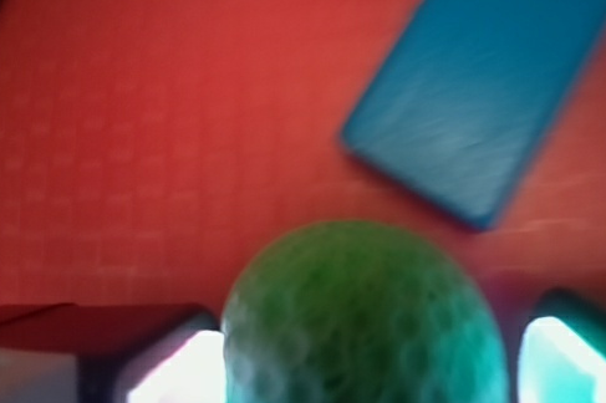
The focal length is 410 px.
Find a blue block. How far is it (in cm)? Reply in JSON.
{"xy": [498, 77], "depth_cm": 8.3}
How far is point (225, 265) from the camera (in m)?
0.09
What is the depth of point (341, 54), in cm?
9.4
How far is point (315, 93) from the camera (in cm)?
9.4
